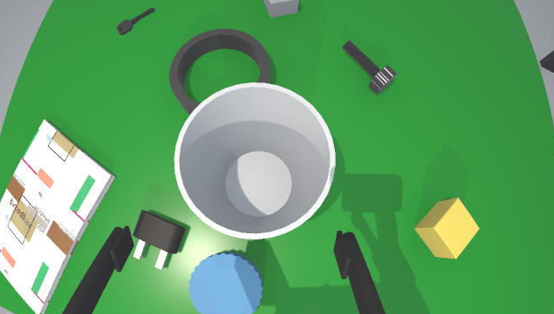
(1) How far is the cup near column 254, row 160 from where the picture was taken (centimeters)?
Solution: The depth of the cup near column 254, row 160 is 25.3 cm.
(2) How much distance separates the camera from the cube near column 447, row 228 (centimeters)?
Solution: The cube near column 447, row 228 appears at a camera distance of 21.1 cm.
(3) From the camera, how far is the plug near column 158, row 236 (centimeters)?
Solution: The distance from the camera to the plug near column 158, row 236 is 22.0 cm.
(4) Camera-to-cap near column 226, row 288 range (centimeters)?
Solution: The camera's distance to the cap near column 226, row 288 comes out to 20.9 cm.
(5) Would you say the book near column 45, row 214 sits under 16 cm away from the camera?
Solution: no
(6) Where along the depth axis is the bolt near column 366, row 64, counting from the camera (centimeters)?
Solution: The z-distance from the camera to the bolt near column 366, row 64 is 26.5 cm.
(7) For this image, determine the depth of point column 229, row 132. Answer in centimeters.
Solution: The scene depth at point column 229, row 132 is 20.9 cm.
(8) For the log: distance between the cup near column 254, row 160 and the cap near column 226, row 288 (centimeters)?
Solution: Taking depth into account, the cup near column 254, row 160 and the cap near column 226, row 288 are 10.8 cm apart.
